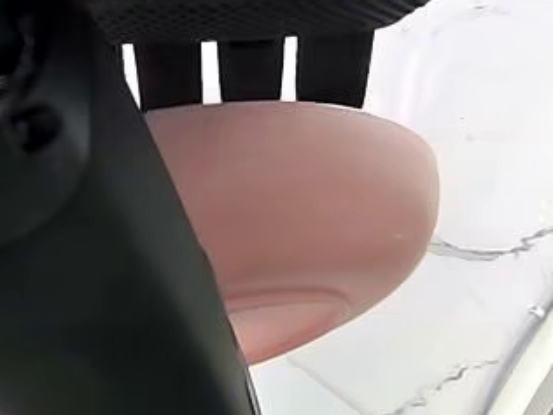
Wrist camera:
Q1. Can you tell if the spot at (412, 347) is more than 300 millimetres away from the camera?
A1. yes

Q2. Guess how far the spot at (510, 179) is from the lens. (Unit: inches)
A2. 20.4 inches

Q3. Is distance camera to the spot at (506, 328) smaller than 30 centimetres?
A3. no

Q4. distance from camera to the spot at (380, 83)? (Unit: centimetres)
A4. 55.2 centimetres

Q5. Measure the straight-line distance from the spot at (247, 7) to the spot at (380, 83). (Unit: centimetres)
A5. 50.1 centimetres

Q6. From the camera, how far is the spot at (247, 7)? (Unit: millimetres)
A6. 73 millimetres

